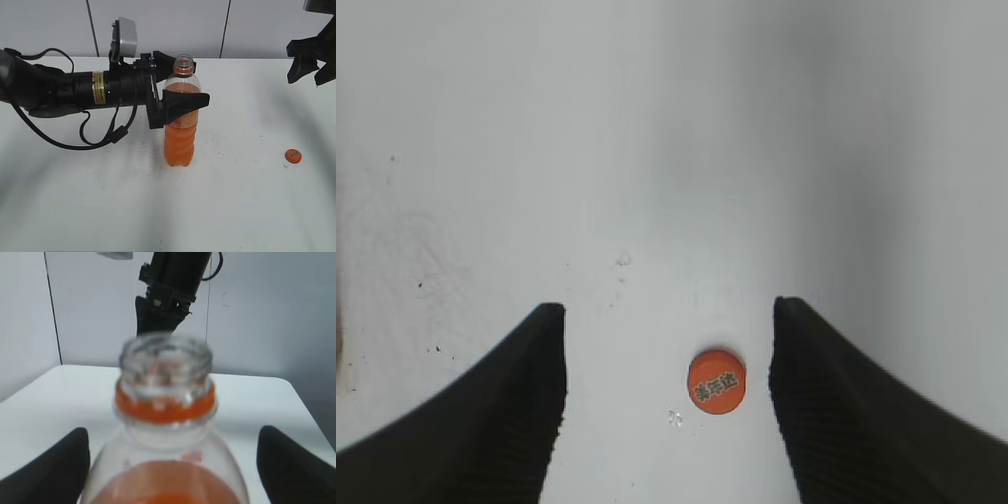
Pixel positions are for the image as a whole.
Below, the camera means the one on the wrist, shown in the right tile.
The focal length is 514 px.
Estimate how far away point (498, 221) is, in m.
0.27
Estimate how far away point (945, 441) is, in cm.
6.7
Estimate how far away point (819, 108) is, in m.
0.25
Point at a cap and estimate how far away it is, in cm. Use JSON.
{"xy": [715, 383], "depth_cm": 25.4}
